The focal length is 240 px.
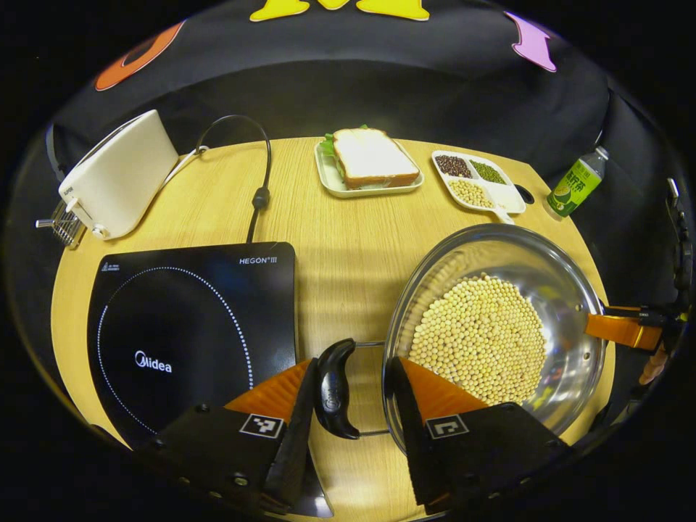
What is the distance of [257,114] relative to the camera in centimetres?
38.8

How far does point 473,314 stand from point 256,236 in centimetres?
26.8

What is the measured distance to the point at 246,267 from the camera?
0.180m

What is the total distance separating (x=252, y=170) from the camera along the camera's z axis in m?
0.329

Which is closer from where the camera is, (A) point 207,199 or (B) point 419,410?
(B) point 419,410

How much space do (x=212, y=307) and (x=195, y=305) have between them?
0.057 feet

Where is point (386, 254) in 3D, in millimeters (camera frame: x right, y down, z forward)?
(44, -8, 261)

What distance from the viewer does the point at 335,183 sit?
30.9cm

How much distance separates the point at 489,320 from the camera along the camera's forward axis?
20.9 centimetres

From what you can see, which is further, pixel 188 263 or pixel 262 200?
pixel 262 200

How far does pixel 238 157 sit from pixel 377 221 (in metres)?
0.294

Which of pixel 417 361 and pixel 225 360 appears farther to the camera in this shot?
pixel 417 361

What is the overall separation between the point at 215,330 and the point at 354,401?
0.140m

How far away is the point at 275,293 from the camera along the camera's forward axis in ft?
0.564

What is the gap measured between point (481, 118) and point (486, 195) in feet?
1.193

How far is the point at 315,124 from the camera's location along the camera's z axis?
44.0 centimetres

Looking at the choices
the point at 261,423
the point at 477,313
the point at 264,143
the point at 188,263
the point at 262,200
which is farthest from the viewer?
the point at 264,143

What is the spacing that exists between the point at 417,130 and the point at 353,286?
501 millimetres

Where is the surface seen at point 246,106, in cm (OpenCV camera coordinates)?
(-22.8, -38.1, 35.9)

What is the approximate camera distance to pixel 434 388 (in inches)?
3.85

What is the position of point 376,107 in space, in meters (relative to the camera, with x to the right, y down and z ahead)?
(0.058, -0.395, 0.414)

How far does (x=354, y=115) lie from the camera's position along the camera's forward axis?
43.1 cm

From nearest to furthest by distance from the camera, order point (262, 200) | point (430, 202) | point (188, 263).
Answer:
point (188, 263)
point (262, 200)
point (430, 202)
